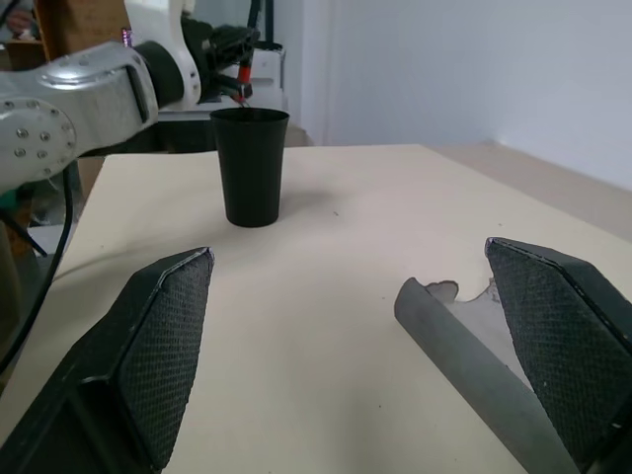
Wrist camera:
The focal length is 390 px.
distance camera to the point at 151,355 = 6.5 cm.
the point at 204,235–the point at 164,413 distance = 33.6 cm.
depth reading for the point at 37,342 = 25.4 cm.
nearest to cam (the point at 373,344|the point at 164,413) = The point at 164,413.
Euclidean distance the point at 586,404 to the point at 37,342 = 29.9 cm.
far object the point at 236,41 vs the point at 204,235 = The point at 204,235.
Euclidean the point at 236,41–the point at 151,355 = 33.6 cm.
